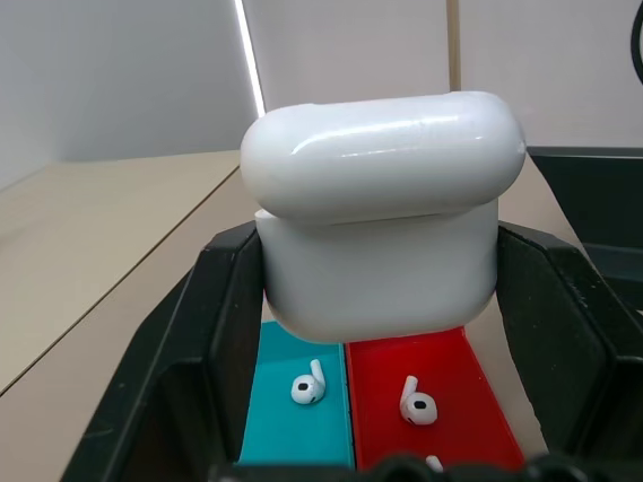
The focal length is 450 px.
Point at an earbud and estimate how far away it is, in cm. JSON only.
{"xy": [307, 386], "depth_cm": 24.2}
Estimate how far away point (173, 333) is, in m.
0.06
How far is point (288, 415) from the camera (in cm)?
23.4
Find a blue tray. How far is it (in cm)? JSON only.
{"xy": [290, 420], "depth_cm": 23.0}
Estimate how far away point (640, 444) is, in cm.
6.1
